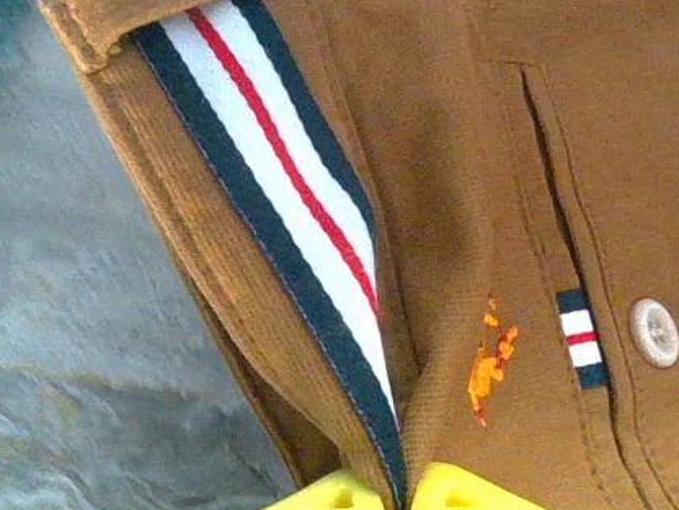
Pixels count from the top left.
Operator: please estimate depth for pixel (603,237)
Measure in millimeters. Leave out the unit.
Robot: 140
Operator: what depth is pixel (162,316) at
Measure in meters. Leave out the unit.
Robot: 0.240
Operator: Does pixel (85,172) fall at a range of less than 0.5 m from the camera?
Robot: Yes.
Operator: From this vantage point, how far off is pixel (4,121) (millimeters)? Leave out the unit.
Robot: 241
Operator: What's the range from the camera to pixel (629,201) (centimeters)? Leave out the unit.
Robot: 14.6
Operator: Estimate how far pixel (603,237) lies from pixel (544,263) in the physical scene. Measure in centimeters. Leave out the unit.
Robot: 1.7
